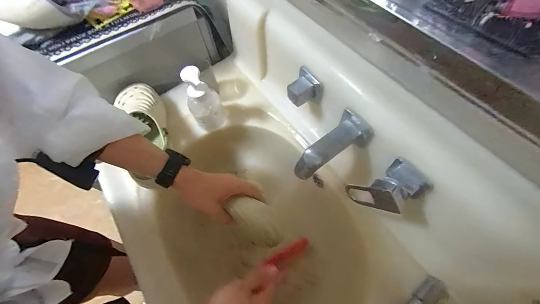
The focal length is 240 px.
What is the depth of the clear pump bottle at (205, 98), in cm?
51.6
